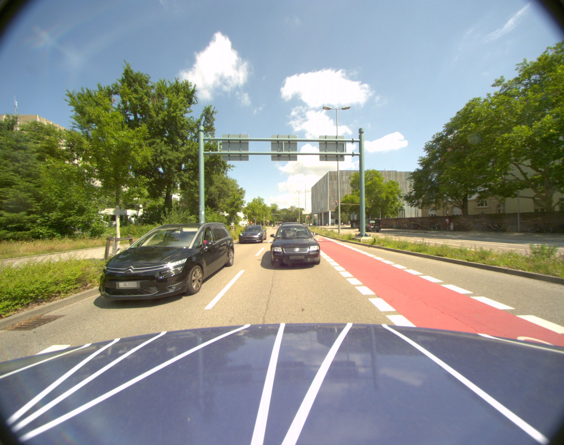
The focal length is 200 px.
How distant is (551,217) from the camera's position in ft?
65.6

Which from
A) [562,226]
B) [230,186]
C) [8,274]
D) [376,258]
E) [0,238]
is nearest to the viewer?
[8,274]

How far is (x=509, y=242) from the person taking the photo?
51.9 ft

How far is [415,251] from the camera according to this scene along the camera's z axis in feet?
27.3

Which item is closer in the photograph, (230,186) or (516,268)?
(516,268)

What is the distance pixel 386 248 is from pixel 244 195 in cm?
3417

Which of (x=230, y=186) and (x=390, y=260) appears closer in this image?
(x=390, y=260)

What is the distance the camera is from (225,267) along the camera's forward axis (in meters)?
6.79

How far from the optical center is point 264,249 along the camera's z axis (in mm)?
12513

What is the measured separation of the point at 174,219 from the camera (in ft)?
67.5

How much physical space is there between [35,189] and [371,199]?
176 ft

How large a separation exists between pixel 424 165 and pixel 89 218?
39.4m

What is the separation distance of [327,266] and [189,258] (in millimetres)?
4704

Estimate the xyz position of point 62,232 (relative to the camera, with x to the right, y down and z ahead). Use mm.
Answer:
(-14775, 538, 13266)

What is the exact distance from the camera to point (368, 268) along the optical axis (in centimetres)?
671

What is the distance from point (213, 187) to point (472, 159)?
118ft

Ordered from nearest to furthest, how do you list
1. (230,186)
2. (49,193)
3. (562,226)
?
1. (49,193)
2. (562,226)
3. (230,186)

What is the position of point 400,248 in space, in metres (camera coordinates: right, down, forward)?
(5.43, 1.09, 9.16)

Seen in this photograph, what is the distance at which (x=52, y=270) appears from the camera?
4750 millimetres

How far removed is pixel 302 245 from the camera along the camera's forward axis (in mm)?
6198

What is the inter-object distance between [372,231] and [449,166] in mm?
12841

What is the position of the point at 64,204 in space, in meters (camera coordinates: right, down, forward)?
(-13.49, -1.26, 12.24)

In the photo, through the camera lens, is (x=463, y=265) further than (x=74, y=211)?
No
